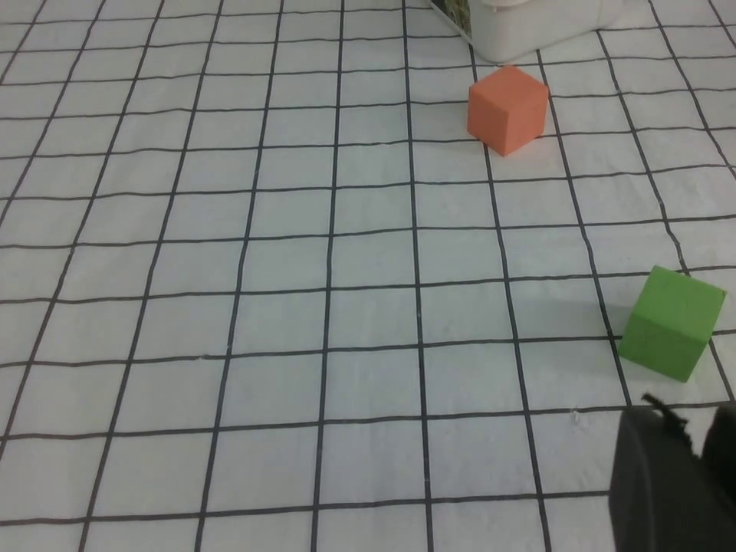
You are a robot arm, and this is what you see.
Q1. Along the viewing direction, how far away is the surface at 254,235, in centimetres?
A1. 39.6

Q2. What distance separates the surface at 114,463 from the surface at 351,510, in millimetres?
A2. 108

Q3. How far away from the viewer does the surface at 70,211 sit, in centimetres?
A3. 41.9

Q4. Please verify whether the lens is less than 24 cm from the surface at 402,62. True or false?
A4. False.

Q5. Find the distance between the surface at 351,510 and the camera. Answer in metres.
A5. 0.290

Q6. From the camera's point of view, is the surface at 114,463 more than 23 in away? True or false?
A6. False.

